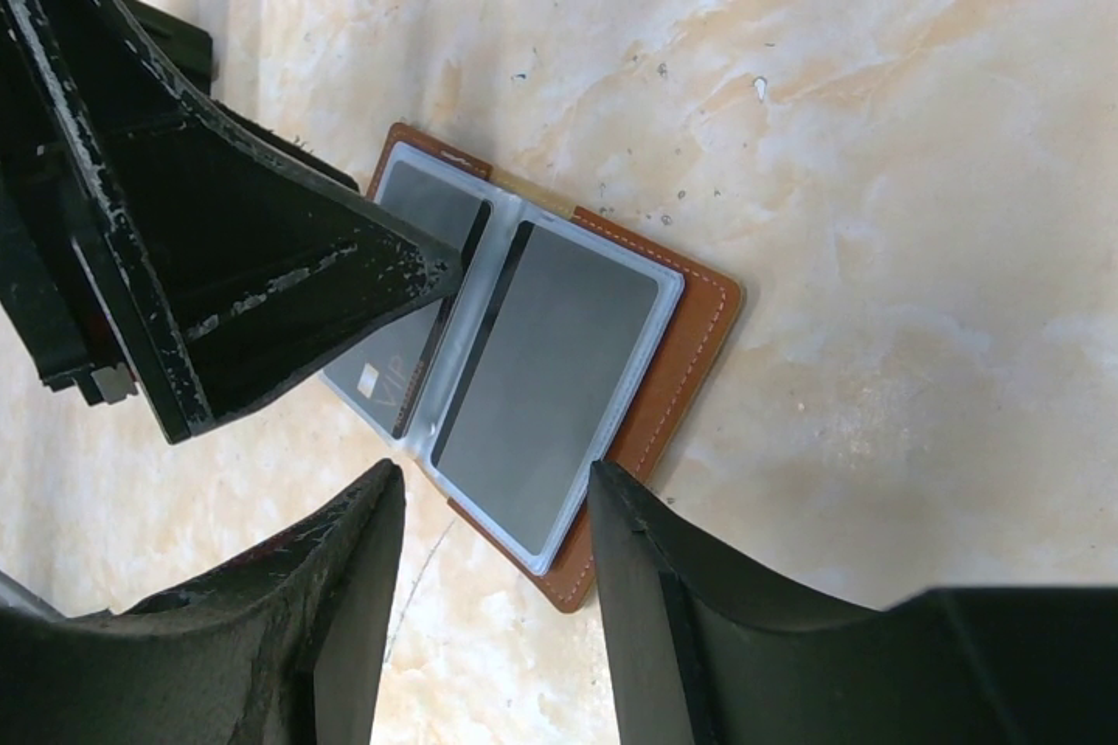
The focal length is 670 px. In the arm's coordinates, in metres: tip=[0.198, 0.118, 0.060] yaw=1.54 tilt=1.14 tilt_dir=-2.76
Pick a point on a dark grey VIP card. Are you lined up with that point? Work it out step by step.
Dark grey VIP card: at (572, 301)
Where the gripper would land, going straight down: (625, 466)
Offset right in the picture ~ -0.007 m
Offset up in the picture ~ 0.046 m
Picture right, in the arm's axes = (cos(yaw), sin(yaw)) = (cos(1.54), sin(1.54)) = (0.031, 1.000)
Picture up, in the arm's axes = (-sin(yaw), cos(yaw)) = (-1.000, 0.031)
Move = offset right * picture right + offset up * picture up = -0.007 * (0.031, 1.000) + 0.046 * (-1.000, 0.031) = (-0.046, -0.006) m
New position = tip + move = (0.198, 0.118) + (-0.046, -0.006) = (0.152, 0.112) m
Length of the move = sqrt((-0.046)**2 + (-0.006)**2) = 0.046 m
Lined up (within 0.02 m)? 0.046 >= 0.02, so no
